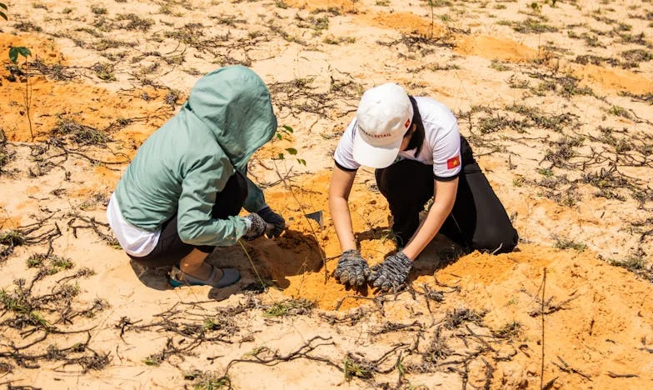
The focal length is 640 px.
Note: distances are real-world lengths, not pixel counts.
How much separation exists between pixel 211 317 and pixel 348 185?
0.89 meters

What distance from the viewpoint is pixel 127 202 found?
9.20ft

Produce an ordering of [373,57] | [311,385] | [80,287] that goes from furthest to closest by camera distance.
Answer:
1. [373,57]
2. [80,287]
3. [311,385]

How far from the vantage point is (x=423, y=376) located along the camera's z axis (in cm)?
254

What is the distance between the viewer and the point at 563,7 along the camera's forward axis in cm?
780

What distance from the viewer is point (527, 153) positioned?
177 inches

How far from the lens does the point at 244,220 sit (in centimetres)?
291

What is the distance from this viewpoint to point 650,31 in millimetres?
7281

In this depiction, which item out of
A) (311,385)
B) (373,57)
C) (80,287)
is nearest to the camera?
(311,385)

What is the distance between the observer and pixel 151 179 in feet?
8.86

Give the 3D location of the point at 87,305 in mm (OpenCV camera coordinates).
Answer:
(-1072, 496, 2895)

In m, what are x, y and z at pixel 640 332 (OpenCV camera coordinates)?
(1.38, 0.60, 2.82)

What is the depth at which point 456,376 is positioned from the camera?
2539 mm

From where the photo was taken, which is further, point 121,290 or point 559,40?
point 559,40

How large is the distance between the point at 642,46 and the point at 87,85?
5.56 meters

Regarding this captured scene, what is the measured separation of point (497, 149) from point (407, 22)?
8.69 feet

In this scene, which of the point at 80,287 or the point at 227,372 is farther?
the point at 80,287

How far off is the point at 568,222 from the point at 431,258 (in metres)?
0.92

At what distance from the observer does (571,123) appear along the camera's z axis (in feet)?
16.2

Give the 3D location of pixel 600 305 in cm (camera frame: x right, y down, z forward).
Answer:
(125, 50, 294)

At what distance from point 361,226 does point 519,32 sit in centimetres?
406

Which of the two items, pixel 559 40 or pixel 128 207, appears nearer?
pixel 128 207

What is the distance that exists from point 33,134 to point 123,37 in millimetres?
1952
